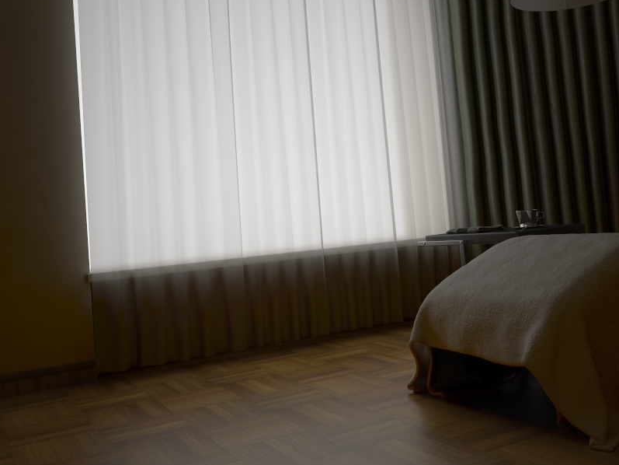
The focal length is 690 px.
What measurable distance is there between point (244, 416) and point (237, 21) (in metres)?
1.98

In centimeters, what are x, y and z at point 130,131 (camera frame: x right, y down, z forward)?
(-82, -47, 317)

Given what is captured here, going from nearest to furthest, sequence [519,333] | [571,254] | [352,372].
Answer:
[519,333], [571,254], [352,372]

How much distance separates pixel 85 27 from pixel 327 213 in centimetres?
149

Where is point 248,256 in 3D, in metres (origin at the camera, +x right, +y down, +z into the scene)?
(-0.30, 0.12, 3.44)

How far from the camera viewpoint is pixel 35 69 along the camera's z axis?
3.06 meters

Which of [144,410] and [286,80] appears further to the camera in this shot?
[286,80]

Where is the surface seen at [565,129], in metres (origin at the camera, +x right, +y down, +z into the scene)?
(1.48, -0.59, 3.87)

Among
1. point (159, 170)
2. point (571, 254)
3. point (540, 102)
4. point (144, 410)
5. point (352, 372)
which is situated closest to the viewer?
point (571, 254)

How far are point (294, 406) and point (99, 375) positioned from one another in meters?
1.26

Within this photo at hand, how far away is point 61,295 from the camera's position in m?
3.10

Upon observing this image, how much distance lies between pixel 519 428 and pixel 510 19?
263 centimetres

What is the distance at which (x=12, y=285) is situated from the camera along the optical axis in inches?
119

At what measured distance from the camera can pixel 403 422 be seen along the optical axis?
2.13 m

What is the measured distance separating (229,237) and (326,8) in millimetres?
1359

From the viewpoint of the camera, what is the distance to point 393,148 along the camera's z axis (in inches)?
152

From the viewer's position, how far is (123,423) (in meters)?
2.42

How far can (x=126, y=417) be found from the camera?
98.3 inches

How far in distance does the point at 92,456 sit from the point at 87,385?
1057 millimetres

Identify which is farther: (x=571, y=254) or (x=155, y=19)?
(x=155, y=19)

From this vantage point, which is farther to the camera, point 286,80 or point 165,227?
point 286,80

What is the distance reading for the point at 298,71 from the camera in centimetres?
356

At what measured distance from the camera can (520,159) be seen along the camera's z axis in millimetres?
3864
